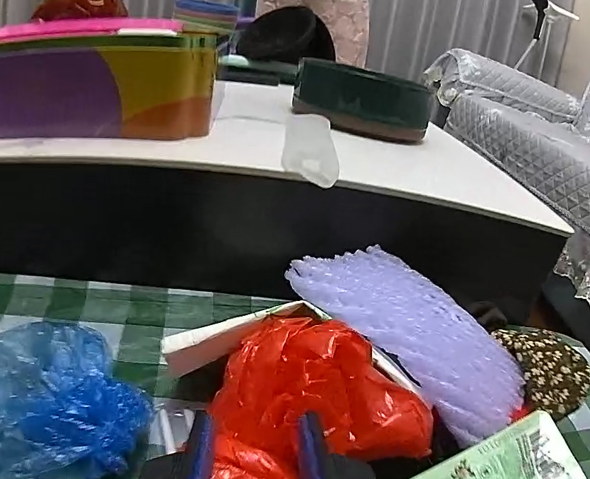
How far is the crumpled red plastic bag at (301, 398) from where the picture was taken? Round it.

approx. 0.15 m

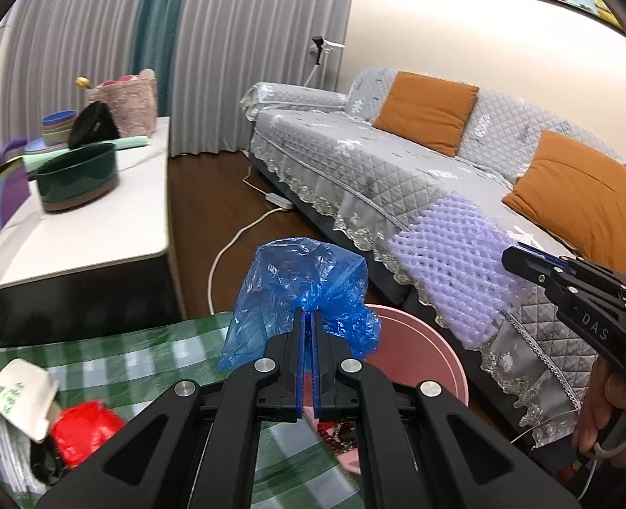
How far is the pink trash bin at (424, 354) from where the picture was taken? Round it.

approx. 0.35 m

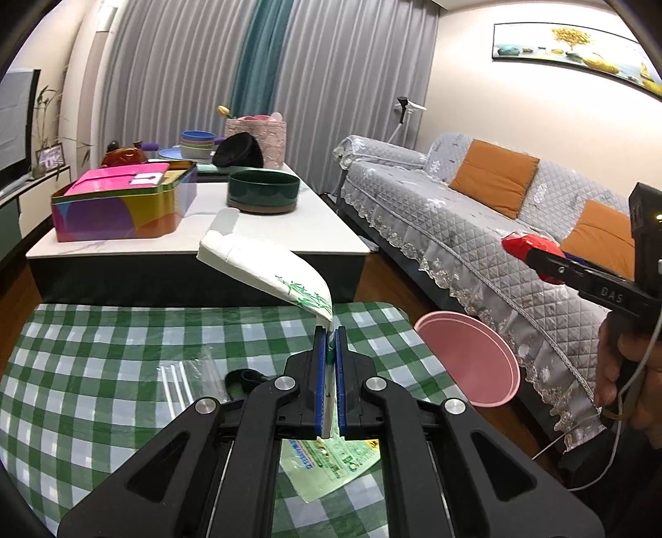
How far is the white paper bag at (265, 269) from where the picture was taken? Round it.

approx. 0.11 m

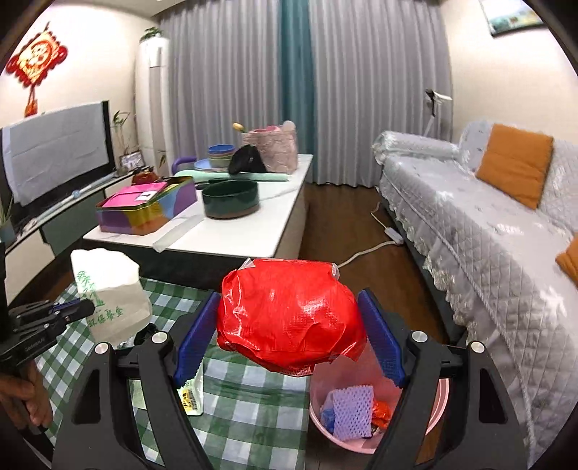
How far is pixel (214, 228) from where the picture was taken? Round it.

approx. 0.45 m

